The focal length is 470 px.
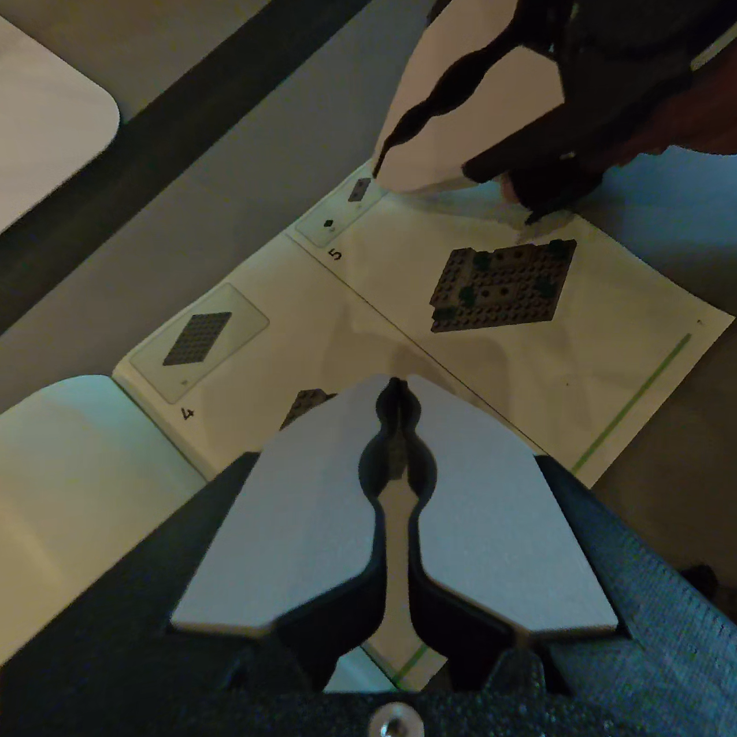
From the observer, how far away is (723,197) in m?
0.217

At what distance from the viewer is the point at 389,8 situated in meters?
0.286

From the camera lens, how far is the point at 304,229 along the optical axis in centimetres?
23.1

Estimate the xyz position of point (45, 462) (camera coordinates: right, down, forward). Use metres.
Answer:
(-0.115, 0.035, 0.176)

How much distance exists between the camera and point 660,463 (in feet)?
0.568

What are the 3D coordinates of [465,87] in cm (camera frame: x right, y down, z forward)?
(3.9, -10.7, 18.9)

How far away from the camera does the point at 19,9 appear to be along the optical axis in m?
0.315

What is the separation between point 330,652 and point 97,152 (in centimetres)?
27.7

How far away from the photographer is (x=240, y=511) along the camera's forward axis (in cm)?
8.1

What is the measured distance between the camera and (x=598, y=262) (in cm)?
20.8

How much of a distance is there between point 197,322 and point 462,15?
0.156 m

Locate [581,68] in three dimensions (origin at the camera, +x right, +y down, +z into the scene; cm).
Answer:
(6.6, -9.0, 14.6)

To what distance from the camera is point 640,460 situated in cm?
17.5

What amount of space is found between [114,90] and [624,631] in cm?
33.6

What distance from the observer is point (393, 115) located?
0.656 ft
